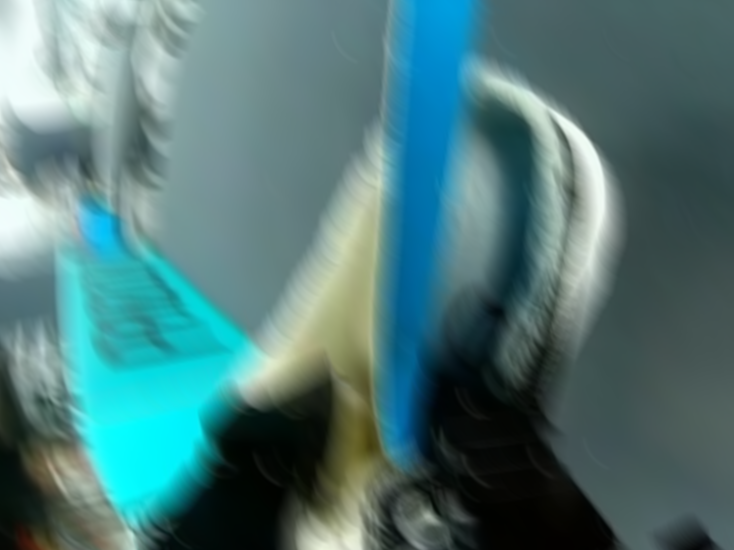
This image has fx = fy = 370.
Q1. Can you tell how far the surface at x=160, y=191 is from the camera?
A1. 19.0 inches

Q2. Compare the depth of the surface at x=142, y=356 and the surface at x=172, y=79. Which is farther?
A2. The surface at x=172, y=79

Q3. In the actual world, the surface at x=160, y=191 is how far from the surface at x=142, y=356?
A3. 13.2 inches

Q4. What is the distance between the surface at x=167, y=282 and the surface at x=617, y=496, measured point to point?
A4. 17.5 inches

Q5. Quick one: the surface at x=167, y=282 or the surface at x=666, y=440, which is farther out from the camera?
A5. The surface at x=167, y=282

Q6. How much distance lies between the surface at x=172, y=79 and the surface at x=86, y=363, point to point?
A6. 17.0 inches

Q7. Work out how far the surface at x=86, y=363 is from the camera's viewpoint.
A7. 8.1 inches

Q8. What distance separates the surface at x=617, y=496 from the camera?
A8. 4.3 inches

